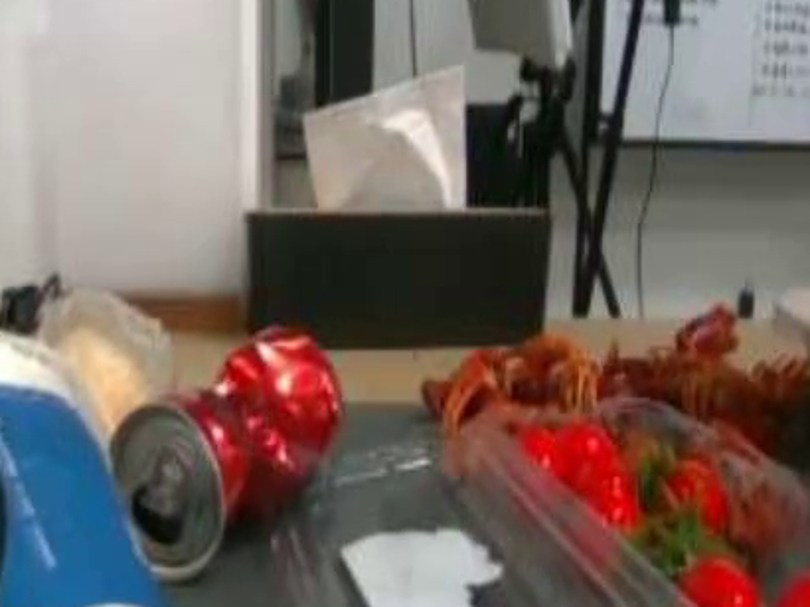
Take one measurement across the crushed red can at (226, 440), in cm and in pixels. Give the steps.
Real size ≈ 5.8 cm
Edge pixels: (196, 391), (271, 514)
Apparent size = √((271 − 196)² + (514 − 391)²) = 144 px
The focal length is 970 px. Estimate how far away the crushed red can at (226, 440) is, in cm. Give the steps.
Distance = focal length × real size / apparent size = 970 × 5.8 / 144 = 39.1 cm
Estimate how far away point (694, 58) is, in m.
2.526
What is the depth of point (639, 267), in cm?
280.0
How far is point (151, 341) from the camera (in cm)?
49.3
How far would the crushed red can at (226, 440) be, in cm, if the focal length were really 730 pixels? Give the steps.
Distance = focal length × real size / apparent size = 730 × 5.8 / 144 = 29.4 cm
